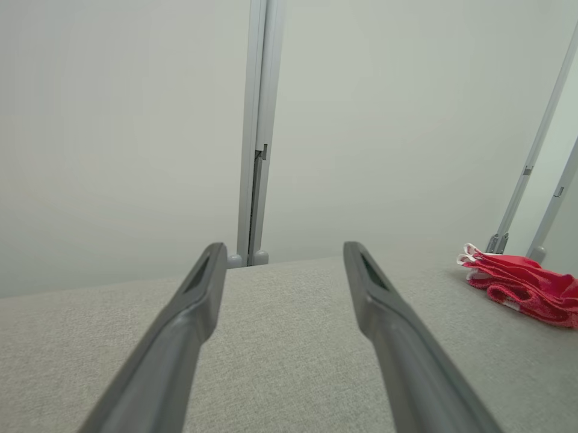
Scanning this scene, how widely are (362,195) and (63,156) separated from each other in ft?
2.138

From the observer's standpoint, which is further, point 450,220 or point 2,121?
point 450,220

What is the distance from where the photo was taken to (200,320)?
0.077 m

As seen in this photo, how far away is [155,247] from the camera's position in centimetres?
60.1

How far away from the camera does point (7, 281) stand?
50.2cm

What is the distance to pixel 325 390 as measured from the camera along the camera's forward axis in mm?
231

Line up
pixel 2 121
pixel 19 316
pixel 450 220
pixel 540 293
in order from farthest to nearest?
pixel 450 220, pixel 2 121, pixel 540 293, pixel 19 316

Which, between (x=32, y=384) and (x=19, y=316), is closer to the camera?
(x=32, y=384)

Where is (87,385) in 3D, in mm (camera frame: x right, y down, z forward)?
(-147, 123, 214)

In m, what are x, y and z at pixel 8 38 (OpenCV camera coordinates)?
(-0.394, -0.250, 0.390)

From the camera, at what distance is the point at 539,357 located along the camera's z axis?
293mm

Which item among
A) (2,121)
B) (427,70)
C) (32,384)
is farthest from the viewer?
(427,70)

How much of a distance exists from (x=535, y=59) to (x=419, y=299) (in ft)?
3.234

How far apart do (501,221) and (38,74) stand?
138.0cm

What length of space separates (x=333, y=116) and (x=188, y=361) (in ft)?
2.215

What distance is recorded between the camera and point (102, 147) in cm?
49.5

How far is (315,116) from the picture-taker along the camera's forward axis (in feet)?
2.167

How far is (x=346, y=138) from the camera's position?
715mm

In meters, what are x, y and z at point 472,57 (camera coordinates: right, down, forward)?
(0.501, -0.433, 0.779)

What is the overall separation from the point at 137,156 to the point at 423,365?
22.36 inches

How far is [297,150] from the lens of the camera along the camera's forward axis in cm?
67.3

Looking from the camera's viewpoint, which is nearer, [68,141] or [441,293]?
[441,293]

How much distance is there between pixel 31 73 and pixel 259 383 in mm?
526
